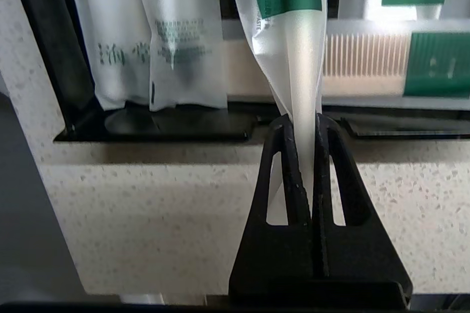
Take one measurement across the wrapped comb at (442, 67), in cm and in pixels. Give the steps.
Actual size ≈ 3.8 cm
Opposite edges: (442, 108), (443, 19)
Apparent size = √((443 - 442)² + (108 - 19)²) = 89 px
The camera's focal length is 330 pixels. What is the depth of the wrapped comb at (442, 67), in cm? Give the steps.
Distance = focal length × actual size / apparent size = 330 × 3.8 / 89 = 14.1 cm
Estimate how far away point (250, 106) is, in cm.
15.7
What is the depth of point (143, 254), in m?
0.23
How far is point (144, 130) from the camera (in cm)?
13.9
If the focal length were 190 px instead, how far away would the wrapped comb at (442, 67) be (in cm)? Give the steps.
Distance = focal length × actual size / apparent size = 190 × 3.8 / 89 = 8.1 cm
